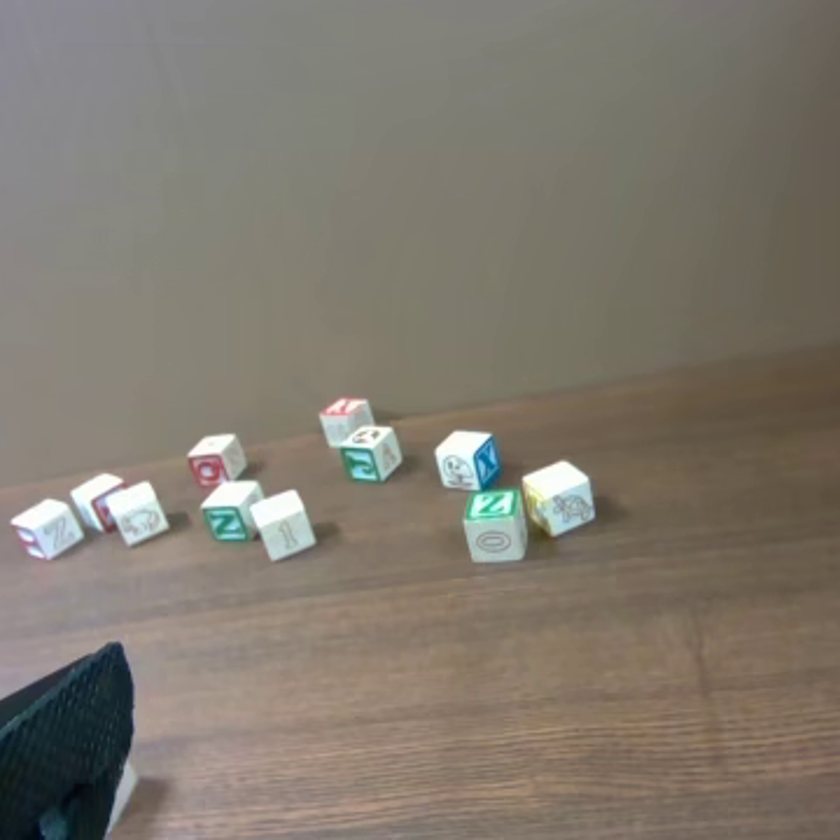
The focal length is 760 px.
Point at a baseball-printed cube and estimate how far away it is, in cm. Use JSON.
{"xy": [50, 533], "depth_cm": 54.1}
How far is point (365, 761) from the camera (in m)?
0.327
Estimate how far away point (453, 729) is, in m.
0.334
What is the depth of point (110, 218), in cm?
57.8
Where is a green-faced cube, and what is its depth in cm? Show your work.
Location: (495, 528)
Edge pixels: (495, 491), (495, 561)
Apparent size = 561 - 491 = 70 px
Physical size ≈ 4.0 cm
Distance from the camera = focal length · physical size / apparent size = 760 · 4.0 / 70 = 43.4 cm
